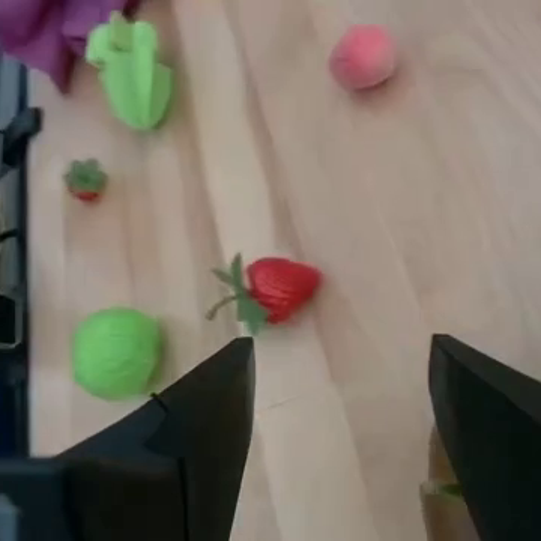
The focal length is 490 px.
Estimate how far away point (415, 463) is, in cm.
19.3
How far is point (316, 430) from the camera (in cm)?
21.9
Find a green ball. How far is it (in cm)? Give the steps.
Position in the image: (116, 347)
Opposite edges: (117, 308), (117, 397)
Span in pixels = 397 - 308 = 89 px
Real span ≈ 4.7 cm
Depth = focal length · real span / span in pixels = 490 · 4.7 / 89 = 25.9 cm
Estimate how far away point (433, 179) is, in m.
0.219
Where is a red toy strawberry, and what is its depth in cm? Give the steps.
Position in the image: (283, 280)
Opposite edges: (259, 329), (270, 258)
Span in pixels = √((270 - 259)² + (329 - 258)²) = 72 px
Real span ≈ 3.3 cm
Depth = focal length · real span / span in pixels = 490 · 3.3 / 72 = 22.5 cm
